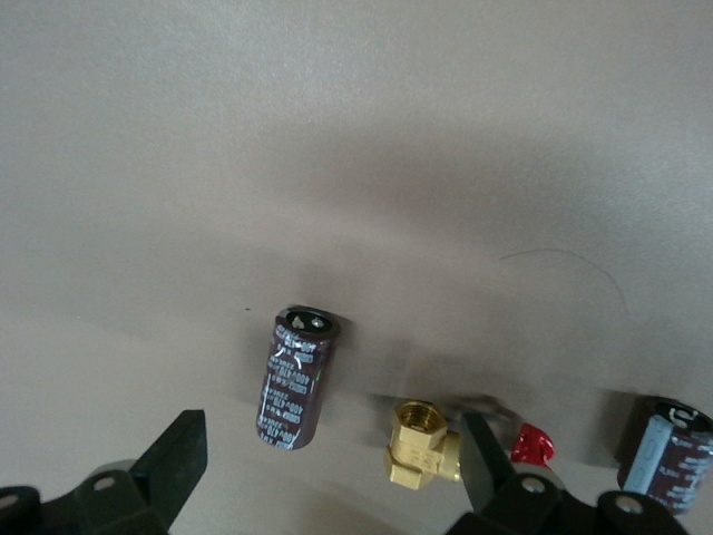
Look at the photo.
- In image pixel coordinates, with x growing rightward, does the dark electrolytic capacitor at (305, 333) have a larger x value than the brass valve?
- No
- With the camera turned upside down around its lens axis, which side of the dark electrolytic capacitor would the brass valve be on, right or left?
- Left
- Scanning upward from the bottom edge of the image, which of the dark electrolytic capacitor or the brass valve do you hit last?
- The dark electrolytic capacitor
